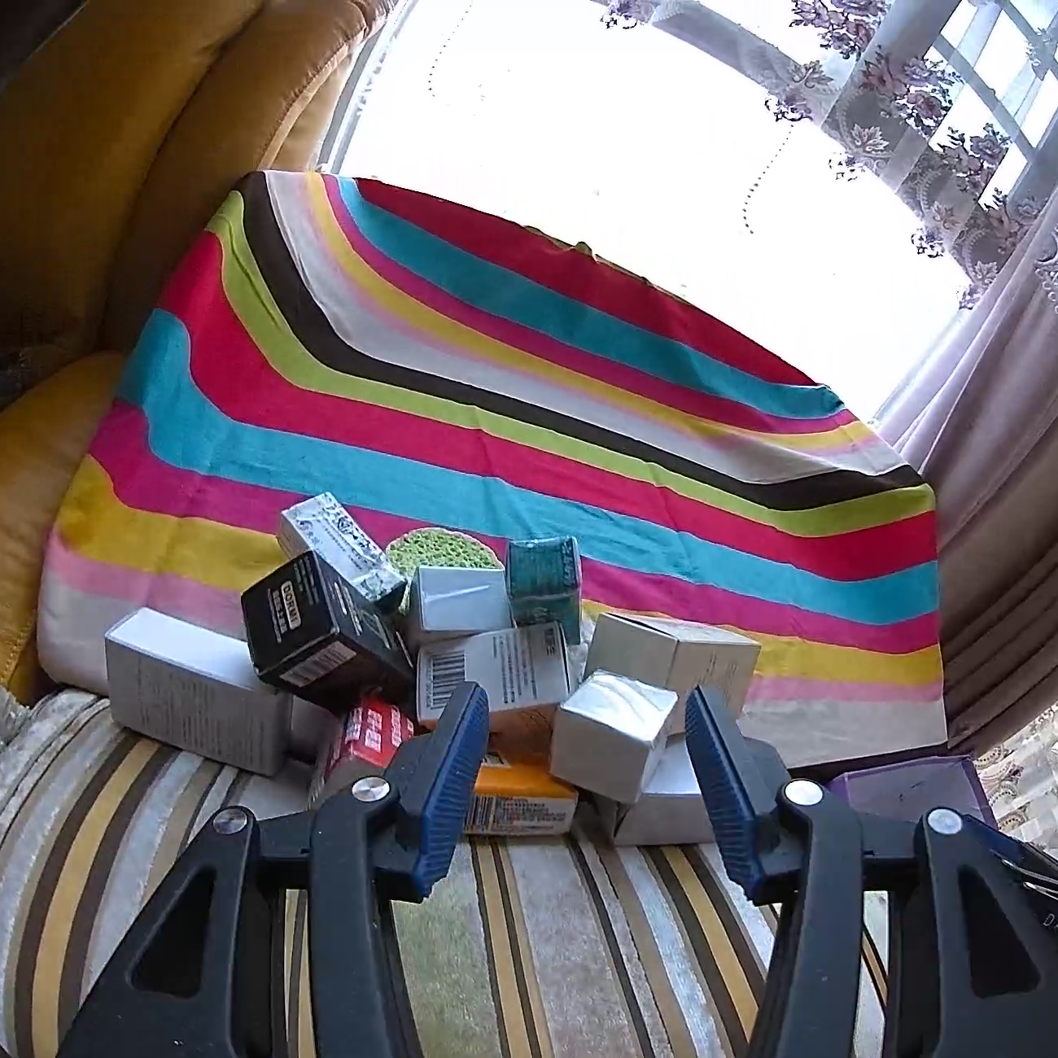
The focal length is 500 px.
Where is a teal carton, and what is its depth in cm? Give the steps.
Location: (545, 579)
Opposite edges: (506, 591), (580, 591)
Span in pixels = 580 - 506 = 74 px
Actual span ≈ 3.0 cm
Distance = focal length × actual span / span in pixels = 500 × 3.0 / 74 = 20.3 cm
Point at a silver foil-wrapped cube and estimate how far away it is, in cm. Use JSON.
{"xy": [608, 732], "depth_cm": 18.3}
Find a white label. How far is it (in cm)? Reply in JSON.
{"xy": [321, 663], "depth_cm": 15.9}
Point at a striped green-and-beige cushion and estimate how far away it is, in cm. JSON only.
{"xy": [561, 937], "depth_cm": 14.5}
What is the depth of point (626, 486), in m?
0.477
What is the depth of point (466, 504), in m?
0.354
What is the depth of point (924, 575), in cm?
54.0
